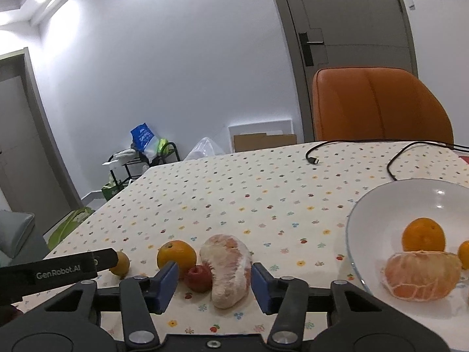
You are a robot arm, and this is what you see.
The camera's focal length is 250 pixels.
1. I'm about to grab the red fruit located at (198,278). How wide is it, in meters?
0.025 m
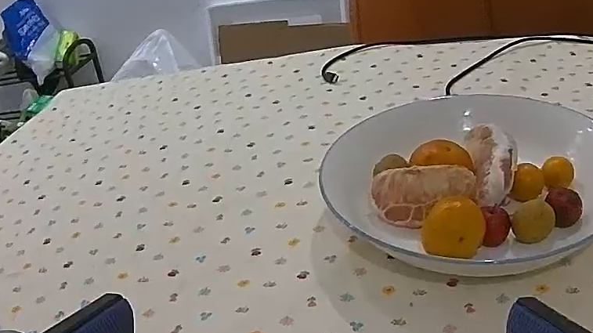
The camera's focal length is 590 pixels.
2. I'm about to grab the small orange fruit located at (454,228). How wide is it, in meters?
0.036 m
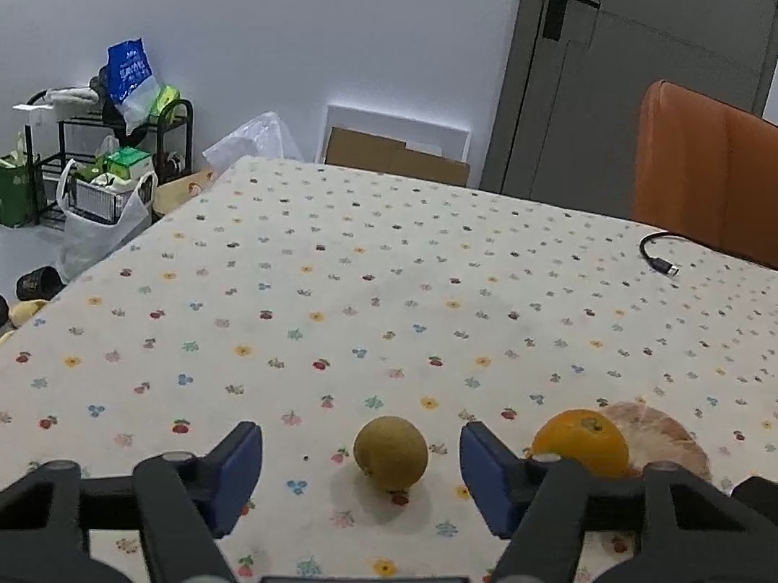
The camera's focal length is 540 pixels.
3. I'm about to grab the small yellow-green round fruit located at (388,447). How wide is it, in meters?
0.024 m
